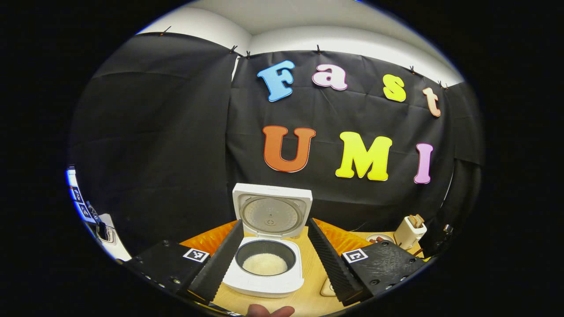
<question>Could you work out the distance between the point at (236,89) and the point at (199,146)?
A) 532 mm
B) 1047 mm</question>
<answer>A</answer>
<question>Taking the point at (295,223) as the closer one, how much farther is the point at (199,146)?
A) 312 mm
B) 154 mm</question>
<answer>A</answer>
<question>what depth is the point at (236,89) at
A) 1582 mm
B) 254 mm
C) 468 mm
D) 860 mm</question>
<answer>D</answer>
<question>What's the additional depth of the point at (305,171) compared with the point at (254,240)?
A) 394 mm
B) 268 mm</question>
<answer>A</answer>
<question>From the camera's point of view, is the point at (360,95) more than 270 mm away?
A) No
B) Yes</question>
<answer>B</answer>
<question>In this picture, how far from the camera is the point at (357,79)?
A) 338 mm
B) 646 mm</question>
<answer>B</answer>
<question>Taking depth into account, what's the distance between the point at (254,240) and the point at (305,171)?
A) 518 mm
B) 1084 mm
C) 247 mm</question>
<answer>A</answer>
